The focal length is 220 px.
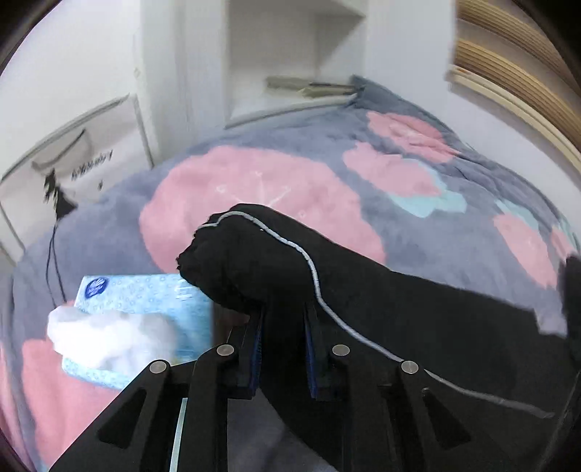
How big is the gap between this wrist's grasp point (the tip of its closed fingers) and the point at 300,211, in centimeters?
19.3

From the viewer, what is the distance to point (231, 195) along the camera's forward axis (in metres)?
0.311

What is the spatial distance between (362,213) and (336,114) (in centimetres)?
42.8

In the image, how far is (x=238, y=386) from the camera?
6.0 centimetres

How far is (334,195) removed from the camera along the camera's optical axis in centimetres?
33.3

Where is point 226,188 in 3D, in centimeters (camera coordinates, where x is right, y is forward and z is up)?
(-9.3, 32.1, 8.9)

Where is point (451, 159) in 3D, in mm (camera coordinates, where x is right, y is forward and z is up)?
(435, 446, 233)

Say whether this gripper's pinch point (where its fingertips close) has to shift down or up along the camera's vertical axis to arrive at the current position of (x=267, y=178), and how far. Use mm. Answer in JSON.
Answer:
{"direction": "up", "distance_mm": 144}

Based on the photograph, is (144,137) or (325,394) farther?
(144,137)

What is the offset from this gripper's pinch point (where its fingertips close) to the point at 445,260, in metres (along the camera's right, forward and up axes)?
(0.216, 0.121, 0.017)

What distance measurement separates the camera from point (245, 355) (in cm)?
7.1

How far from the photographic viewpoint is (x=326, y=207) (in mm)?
313

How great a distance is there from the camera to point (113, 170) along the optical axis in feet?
1.355

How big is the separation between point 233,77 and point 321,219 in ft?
1.754

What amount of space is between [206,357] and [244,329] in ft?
0.071

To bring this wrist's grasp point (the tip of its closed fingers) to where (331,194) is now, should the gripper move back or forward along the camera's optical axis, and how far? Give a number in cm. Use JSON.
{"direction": "forward", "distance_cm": 20.3}

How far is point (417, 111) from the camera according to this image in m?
0.544

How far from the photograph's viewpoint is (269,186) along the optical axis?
13.16 inches

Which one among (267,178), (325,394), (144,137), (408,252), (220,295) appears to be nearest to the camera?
(325,394)

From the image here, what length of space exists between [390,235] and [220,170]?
11.20 inches

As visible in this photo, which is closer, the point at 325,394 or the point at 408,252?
the point at 325,394

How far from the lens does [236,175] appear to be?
1.121 feet

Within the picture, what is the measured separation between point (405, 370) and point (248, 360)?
54 millimetres

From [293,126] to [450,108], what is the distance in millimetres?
531

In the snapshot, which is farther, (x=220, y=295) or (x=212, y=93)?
(x=212, y=93)

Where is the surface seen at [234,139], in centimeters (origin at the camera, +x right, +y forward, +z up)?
(-11.2, 41.7, 22.3)

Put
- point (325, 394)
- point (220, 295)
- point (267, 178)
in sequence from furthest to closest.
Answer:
1. point (267, 178)
2. point (220, 295)
3. point (325, 394)
